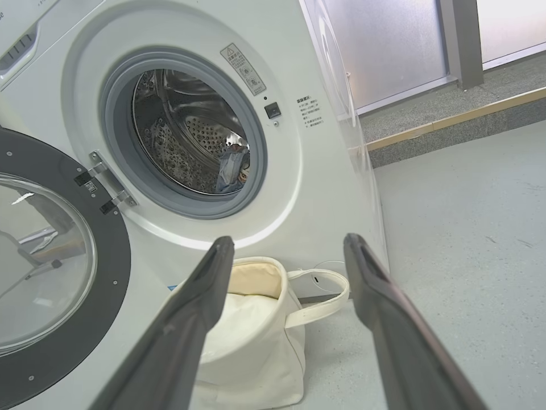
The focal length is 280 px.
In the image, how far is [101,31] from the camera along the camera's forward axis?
0.465m

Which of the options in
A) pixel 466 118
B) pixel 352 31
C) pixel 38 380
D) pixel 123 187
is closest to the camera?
pixel 38 380

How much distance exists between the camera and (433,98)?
117.0 centimetres

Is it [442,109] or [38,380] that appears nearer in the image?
[38,380]

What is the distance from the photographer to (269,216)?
61.4 cm

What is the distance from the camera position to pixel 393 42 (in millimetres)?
1165

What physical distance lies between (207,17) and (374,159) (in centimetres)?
89.5

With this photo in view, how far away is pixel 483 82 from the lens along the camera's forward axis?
1.080 metres

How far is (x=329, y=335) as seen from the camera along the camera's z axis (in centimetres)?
64.2

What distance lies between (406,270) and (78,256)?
732 mm

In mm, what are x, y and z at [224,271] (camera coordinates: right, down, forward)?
(-16, 22, 95)

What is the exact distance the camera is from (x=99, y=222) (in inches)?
23.76

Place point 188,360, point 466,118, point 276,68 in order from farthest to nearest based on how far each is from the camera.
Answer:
point 466,118
point 276,68
point 188,360

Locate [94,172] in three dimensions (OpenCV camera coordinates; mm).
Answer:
(-380, -68, 613)

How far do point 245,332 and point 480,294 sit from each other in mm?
506

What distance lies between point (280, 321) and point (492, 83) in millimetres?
1243

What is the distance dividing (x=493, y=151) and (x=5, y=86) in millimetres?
1327

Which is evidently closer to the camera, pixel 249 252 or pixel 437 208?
pixel 249 252

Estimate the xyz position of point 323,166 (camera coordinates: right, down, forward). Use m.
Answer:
(0.090, -0.068, 0.498)

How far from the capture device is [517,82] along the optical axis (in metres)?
0.966

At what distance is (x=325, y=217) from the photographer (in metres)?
0.559

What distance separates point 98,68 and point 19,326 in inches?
18.34

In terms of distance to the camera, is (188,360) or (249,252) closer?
(188,360)
